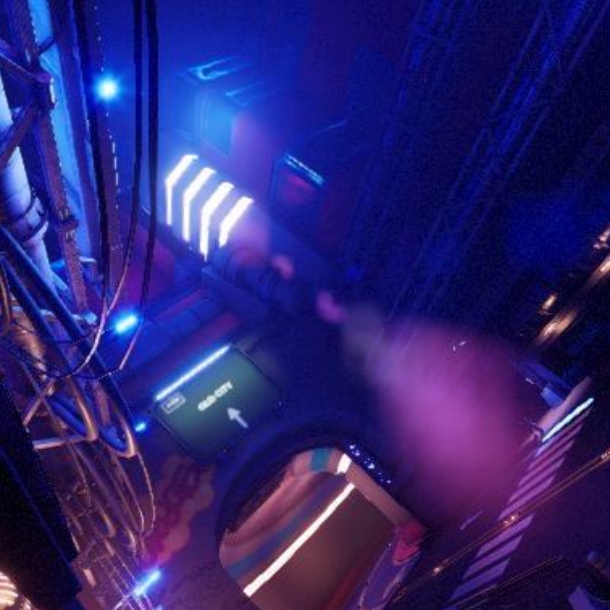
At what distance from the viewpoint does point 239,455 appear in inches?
1321

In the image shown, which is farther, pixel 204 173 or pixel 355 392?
pixel 204 173

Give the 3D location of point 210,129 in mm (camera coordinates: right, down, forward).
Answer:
(-8392, -15605, 45090)

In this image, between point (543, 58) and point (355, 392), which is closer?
point (543, 58)

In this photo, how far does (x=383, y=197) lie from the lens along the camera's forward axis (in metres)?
32.9

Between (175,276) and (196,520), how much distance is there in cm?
2652

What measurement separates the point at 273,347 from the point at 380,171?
1530 centimetres

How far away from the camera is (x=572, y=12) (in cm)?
1851

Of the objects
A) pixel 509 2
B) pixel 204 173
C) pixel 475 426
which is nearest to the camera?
pixel 475 426

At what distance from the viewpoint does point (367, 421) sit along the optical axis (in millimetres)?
36807

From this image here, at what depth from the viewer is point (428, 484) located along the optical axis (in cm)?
3473

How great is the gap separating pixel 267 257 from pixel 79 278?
34.1 meters

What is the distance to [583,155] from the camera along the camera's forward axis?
72.4 ft

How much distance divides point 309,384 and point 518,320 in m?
15.6

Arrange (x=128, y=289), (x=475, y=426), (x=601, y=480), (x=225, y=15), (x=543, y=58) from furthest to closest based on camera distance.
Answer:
(x=225, y=15) → (x=128, y=289) → (x=475, y=426) → (x=543, y=58) → (x=601, y=480)

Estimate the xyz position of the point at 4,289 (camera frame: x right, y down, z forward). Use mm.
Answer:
(-3321, -182, 5676)

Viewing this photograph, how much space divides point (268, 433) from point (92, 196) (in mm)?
28175

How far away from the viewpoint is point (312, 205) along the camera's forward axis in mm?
41194

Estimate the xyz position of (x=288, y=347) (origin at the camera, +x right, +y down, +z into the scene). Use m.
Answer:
(-1.32, 3.16, 39.51)

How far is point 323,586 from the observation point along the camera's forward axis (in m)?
61.4

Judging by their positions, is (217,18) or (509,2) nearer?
(509,2)

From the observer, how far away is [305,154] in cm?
4012

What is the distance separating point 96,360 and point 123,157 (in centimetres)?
5416
